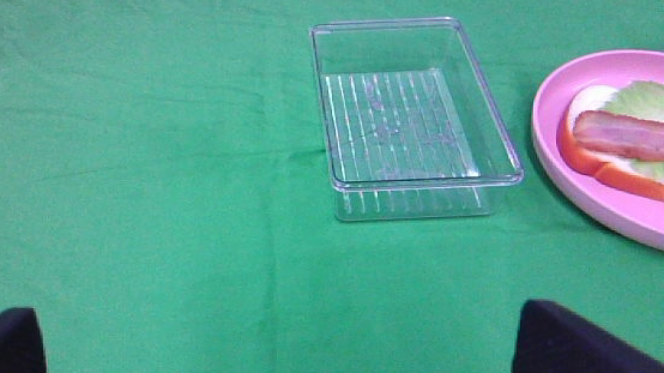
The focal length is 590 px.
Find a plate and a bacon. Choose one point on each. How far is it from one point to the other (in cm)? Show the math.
Plate: at (635, 216), depth ≈ 43.9 cm
Bacon: at (620, 134), depth ≈ 43.9 cm
Offset across the image ≈ 6.1 cm
Depth offset = 43.9 - 43.9 = 0.0 cm
Straight-line distance = sqrt(offset across the image^2 + depth offset^2) = sqrt(6.1^2 + 0.0^2) = 6.1 cm
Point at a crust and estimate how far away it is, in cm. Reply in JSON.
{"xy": [577, 156], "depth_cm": 46.3}
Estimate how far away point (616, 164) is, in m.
0.448
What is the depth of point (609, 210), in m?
0.419
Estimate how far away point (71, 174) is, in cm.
47.5
